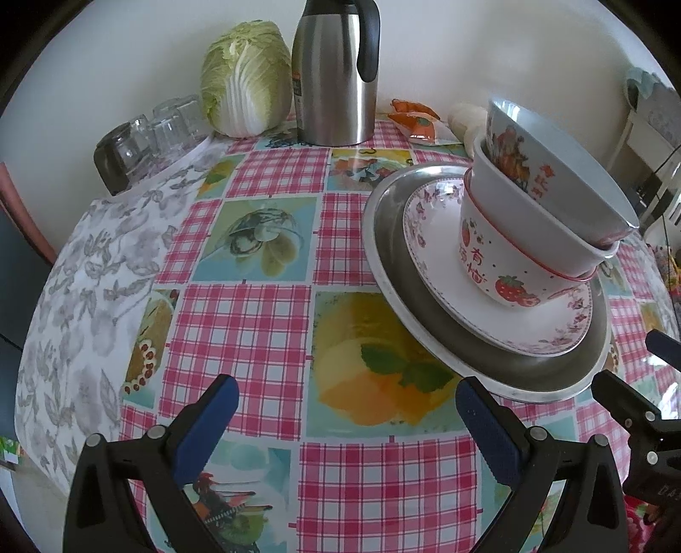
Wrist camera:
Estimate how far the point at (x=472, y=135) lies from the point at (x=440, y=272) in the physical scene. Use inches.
11.2in
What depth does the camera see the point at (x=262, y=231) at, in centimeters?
25.3cm
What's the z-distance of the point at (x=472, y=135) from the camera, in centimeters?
30.2cm
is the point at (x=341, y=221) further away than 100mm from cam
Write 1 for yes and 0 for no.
1
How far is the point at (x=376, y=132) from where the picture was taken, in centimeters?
37.7cm
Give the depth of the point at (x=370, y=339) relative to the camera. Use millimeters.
197mm
